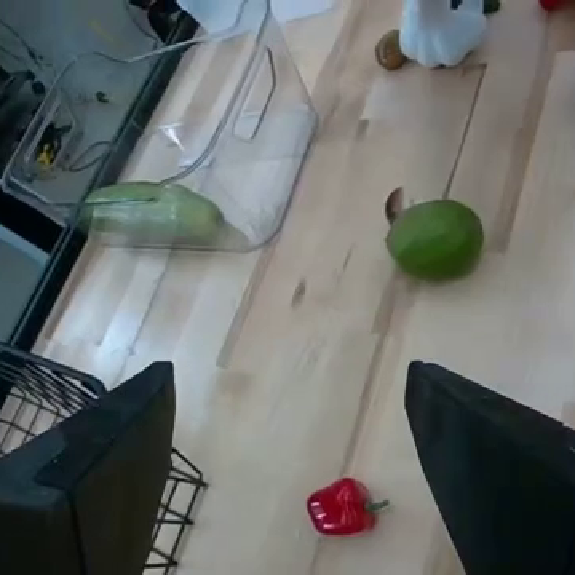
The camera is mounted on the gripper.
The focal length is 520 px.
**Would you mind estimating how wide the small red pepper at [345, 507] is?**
3.3cm.

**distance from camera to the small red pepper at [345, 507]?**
26.5cm.

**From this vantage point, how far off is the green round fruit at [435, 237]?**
28.8cm.

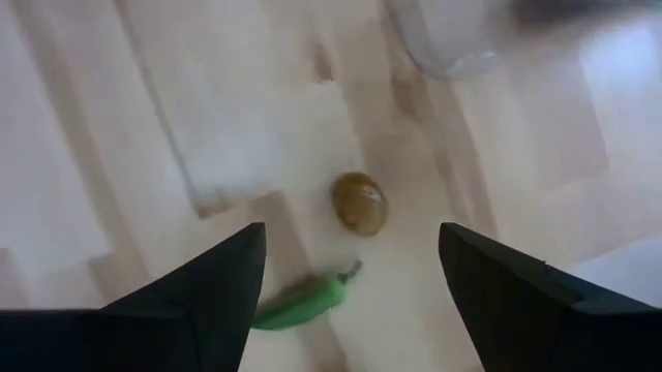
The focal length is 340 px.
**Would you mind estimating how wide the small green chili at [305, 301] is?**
1.7cm.

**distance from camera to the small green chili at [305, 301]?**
16.2cm.

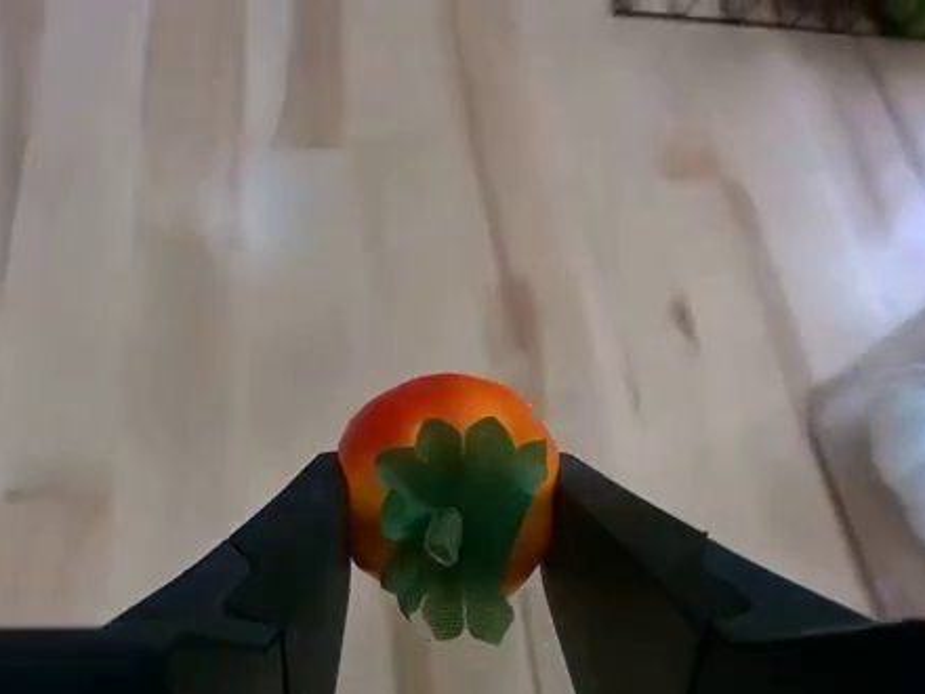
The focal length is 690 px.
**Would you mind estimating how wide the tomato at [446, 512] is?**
2.7cm.

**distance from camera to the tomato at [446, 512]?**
9.0cm.

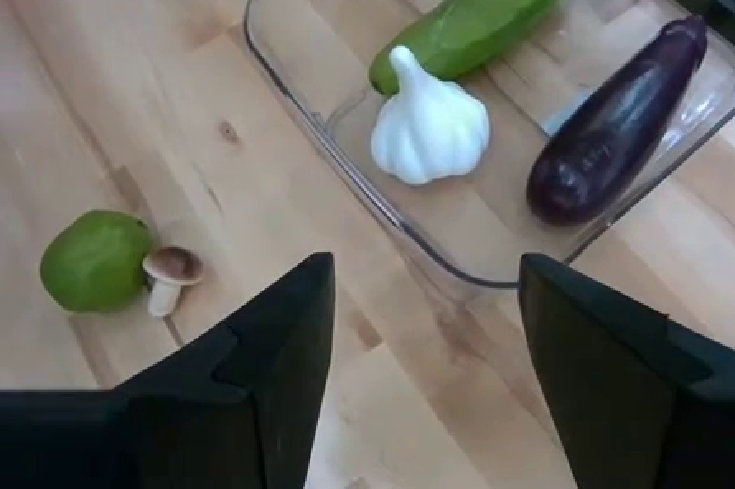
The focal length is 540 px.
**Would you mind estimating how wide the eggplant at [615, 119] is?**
4.1cm.

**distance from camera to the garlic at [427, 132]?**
25.7cm.

